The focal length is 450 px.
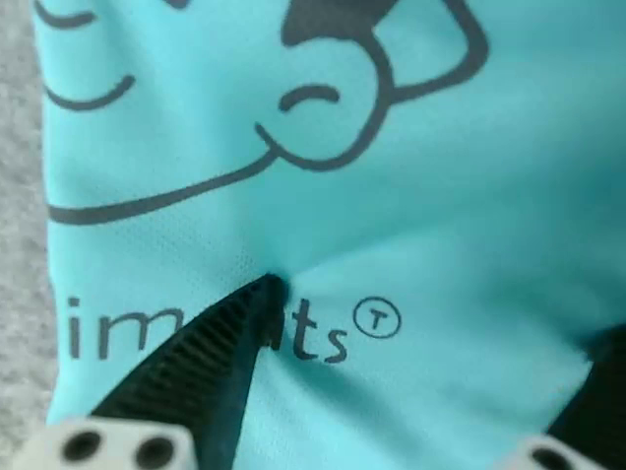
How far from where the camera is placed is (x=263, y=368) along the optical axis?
132 millimetres

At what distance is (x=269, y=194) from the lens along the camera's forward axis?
11.2 cm

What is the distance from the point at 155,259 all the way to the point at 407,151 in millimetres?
73

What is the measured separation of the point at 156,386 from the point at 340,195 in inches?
2.29

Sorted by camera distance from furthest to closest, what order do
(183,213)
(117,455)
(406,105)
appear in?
1. (183,213)
2. (406,105)
3. (117,455)

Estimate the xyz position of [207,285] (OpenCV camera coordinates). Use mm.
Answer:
(-30, 14, 125)

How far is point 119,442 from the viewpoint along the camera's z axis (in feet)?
0.237

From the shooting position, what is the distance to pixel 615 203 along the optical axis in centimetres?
10.0

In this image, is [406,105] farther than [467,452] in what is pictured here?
No

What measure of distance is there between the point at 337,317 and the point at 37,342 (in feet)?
0.313

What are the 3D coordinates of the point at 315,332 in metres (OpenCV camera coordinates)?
(0.001, 0.027, 0.125)

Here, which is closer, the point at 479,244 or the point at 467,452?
the point at 479,244

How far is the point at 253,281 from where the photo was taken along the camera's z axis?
0.400ft

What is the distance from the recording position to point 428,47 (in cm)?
9.0

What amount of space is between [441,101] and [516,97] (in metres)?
0.014

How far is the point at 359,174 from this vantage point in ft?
0.346

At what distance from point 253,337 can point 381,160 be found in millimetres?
53

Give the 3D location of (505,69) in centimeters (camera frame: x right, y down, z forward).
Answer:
(3.8, -3.3, 9.0)

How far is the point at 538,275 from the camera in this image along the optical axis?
4.35 inches

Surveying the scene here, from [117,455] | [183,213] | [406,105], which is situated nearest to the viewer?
[117,455]

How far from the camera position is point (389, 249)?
11.3 centimetres

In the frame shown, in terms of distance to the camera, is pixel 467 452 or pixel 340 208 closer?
pixel 340 208

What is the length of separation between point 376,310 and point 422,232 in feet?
0.084
